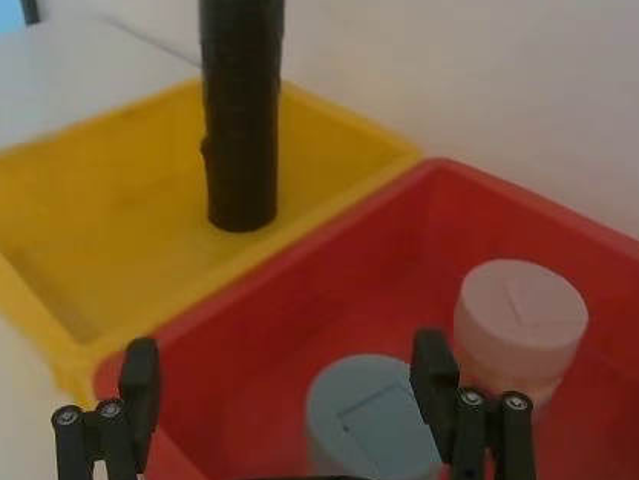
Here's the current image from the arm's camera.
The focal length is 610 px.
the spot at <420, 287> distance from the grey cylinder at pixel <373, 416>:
17.5 centimetres
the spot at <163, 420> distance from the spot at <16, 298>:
8.6 centimetres
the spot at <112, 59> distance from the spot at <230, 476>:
47.5 centimetres
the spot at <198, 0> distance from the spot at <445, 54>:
17.8 centimetres
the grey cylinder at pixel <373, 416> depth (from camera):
21.1 centimetres
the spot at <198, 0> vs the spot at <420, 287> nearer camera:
the spot at <198, 0>
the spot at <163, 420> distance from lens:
26.9 centimetres
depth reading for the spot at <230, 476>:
27.4 centimetres
